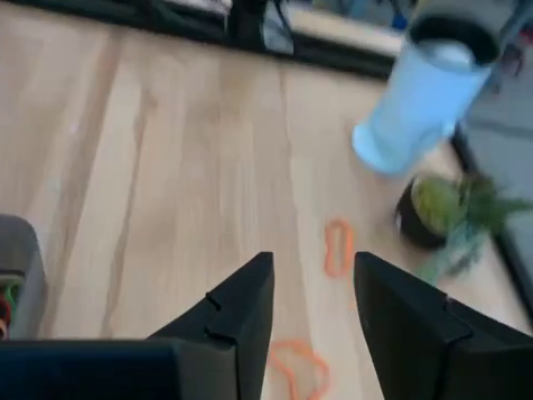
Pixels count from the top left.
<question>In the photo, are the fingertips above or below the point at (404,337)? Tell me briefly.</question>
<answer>The fingertips appear above the point at (404,337) in the photo.</answer>
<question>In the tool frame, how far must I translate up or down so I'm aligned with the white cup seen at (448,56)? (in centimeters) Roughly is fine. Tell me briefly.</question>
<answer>Shift 7 centimeters up.</answer>
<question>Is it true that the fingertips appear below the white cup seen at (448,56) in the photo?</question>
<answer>Yes.</answer>
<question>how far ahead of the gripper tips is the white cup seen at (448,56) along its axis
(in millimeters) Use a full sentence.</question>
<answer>The approach depth from the fingertips to the white cup seen at (448,56) is about 336 millimeters.</answer>
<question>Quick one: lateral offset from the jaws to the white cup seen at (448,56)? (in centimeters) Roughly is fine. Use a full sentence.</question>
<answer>The lateral offset of the white cup seen at (448,56) from the gripper fingertips is 18 centimeters right.</answer>
